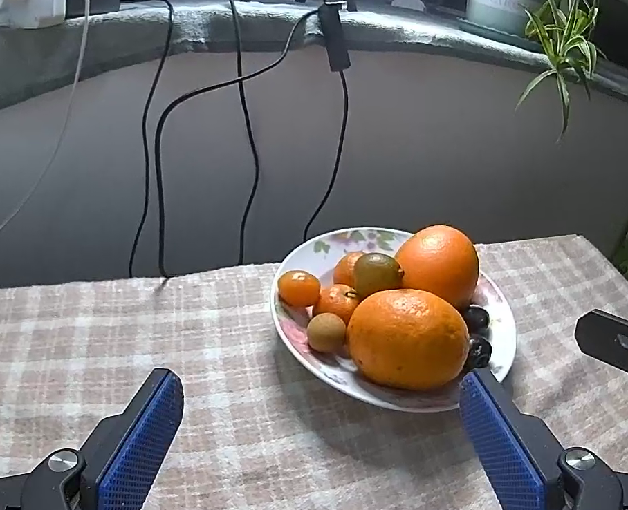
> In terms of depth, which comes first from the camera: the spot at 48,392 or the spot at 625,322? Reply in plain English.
The spot at 625,322 is nearer.
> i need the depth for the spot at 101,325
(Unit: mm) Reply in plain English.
The depth is 282 mm.
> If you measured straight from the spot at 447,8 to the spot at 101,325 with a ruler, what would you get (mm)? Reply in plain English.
It's about 1171 mm.
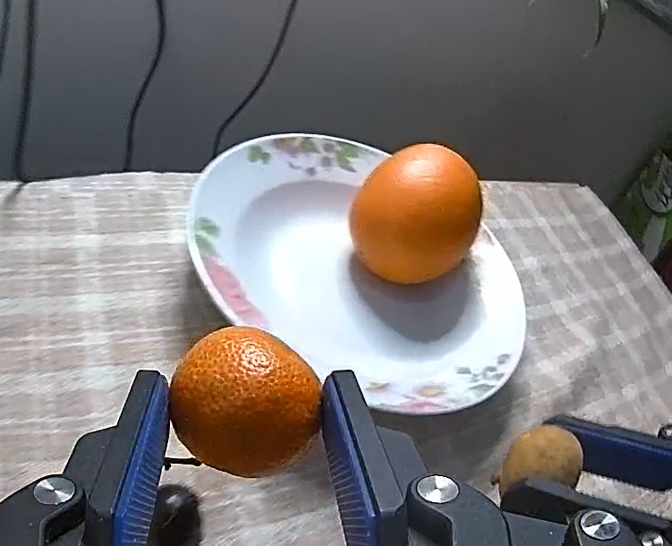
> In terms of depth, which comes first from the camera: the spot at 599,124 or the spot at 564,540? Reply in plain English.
The spot at 564,540 is nearer.
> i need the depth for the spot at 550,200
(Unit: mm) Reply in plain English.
The depth is 453 mm.
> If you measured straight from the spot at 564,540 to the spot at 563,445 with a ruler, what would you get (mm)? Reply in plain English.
It's about 88 mm.
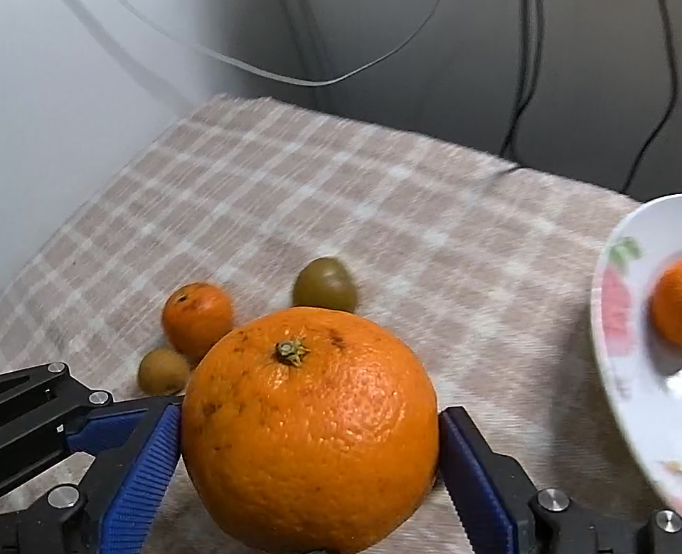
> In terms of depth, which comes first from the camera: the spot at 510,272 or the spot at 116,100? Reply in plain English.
The spot at 510,272 is nearer.
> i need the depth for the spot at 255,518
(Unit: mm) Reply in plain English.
The depth is 86 mm.
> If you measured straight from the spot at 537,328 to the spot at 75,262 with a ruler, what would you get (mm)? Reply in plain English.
It's about 327 mm.
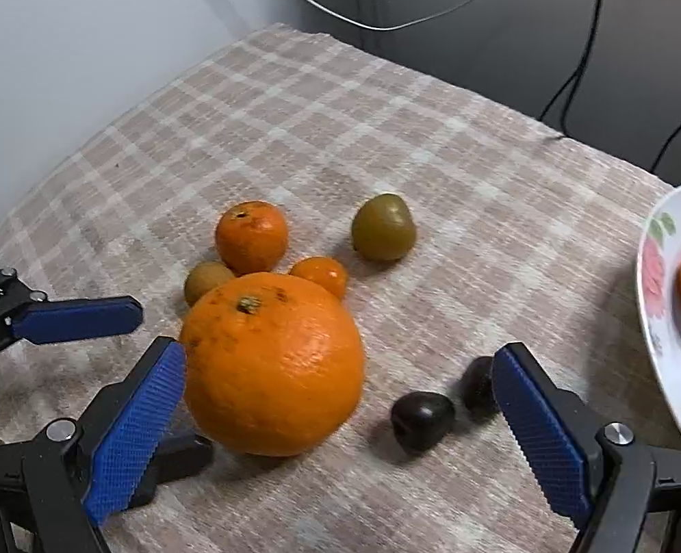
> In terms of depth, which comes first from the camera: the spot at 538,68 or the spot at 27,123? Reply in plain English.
The spot at 27,123 is nearer.
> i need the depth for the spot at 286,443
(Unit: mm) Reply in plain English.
The depth is 136 mm.
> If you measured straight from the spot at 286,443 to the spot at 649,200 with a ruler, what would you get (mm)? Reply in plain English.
It's about 246 mm.
